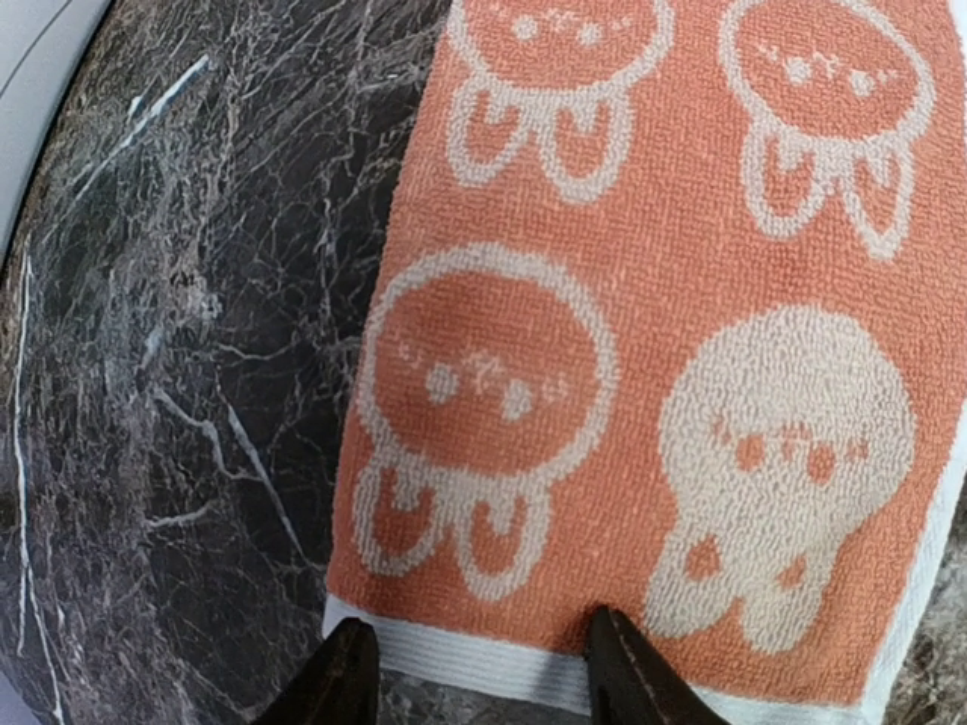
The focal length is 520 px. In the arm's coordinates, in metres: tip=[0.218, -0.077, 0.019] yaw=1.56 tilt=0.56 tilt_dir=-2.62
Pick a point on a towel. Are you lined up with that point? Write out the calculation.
Towel: pixel (662, 376)
Going straight down, the gripper lands at: (489, 630)
Gap right in the picture ~ 0.033 m
Gap up in the picture ~ 0.050 m
Picture right, in the arm's axes = (cos(yaw), sin(yaw)) = (cos(1.56), sin(1.56)) = (0.011, 1.000)
Picture up, in the arm's axes = (-sin(yaw), cos(yaw)) = (-1.000, 0.011)
Move = gap right * picture right + gap up * picture up = 0.033 * (0.011, 1.000) + 0.050 * (-1.000, 0.011) = (-0.050, 0.034) m
Target = tip + move = (0.218, -0.077) + (-0.050, 0.034) = (0.168, -0.043) m
Distance to move = sqrt((-0.050)**2 + 0.034**2) = 0.060 m
Lined up (within 0.02 m)? 0.060 >= 0.02, so no
